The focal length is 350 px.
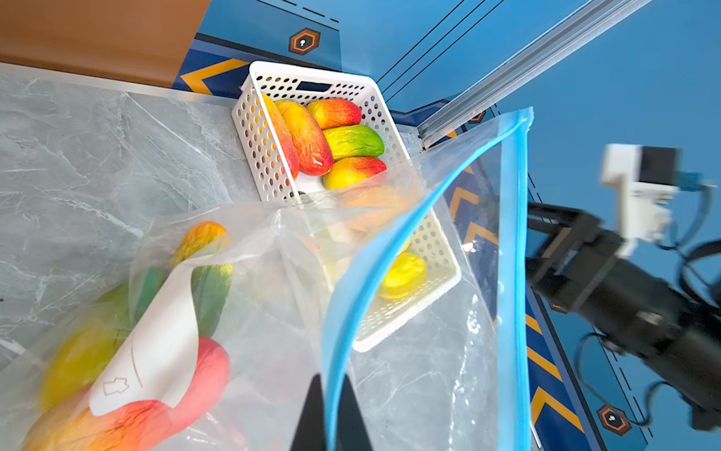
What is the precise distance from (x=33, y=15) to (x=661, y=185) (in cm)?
56.3

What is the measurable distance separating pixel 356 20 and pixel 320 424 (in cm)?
48.0

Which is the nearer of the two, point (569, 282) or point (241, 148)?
point (569, 282)

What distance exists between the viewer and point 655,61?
586 mm

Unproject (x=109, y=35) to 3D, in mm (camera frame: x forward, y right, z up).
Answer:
(336, -267, 188)

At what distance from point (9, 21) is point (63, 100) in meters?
0.07

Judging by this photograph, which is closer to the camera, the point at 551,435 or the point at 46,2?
the point at 46,2

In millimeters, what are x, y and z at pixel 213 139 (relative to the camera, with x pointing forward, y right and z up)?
(433, -192, 105)

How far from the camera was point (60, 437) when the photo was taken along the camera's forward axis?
0.673 ft

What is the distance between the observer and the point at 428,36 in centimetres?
54.0

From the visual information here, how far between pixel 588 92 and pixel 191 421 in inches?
29.52

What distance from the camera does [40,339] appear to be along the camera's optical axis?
0.27 m

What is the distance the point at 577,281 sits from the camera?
284mm

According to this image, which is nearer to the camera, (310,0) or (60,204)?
(60,204)

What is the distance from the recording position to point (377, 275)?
95 mm

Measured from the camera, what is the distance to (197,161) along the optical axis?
408 mm

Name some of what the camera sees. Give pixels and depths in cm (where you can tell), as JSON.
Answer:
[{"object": "mango", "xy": [125, 422], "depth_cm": 20.9}, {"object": "greener fruit", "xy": [211, 286]}, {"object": "white label", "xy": [157, 351]}]

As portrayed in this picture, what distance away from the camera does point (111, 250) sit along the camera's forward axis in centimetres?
31.9
